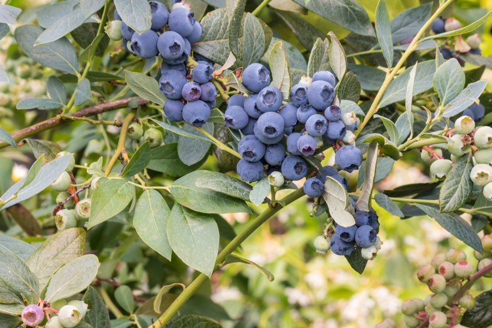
Distance, the ripe blue blueberry at pixel (256, 77) to the green leaf at pixel (204, 197)?
Answer:
Close to 7.7 cm.
Width of the ripe blue blueberry at pixel (256, 77) please.
Answer:
Roughly 1.6 cm.
Let me know the depth of the ripe blue blueberry at pixel (256, 77).
Answer:
It's about 46.2 cm away.
